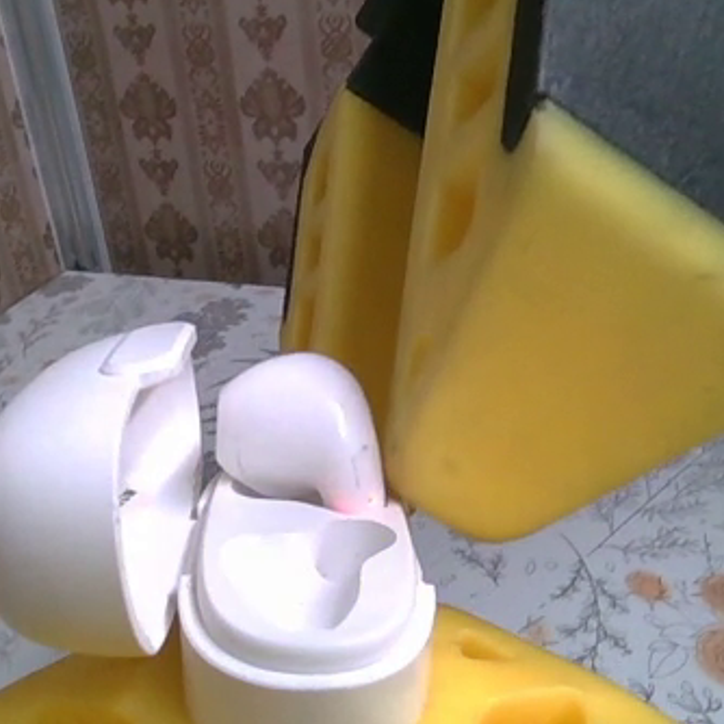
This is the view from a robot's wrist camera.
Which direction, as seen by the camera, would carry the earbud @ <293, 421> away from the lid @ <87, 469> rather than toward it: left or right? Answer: Right.
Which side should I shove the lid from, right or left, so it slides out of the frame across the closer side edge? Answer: Right.
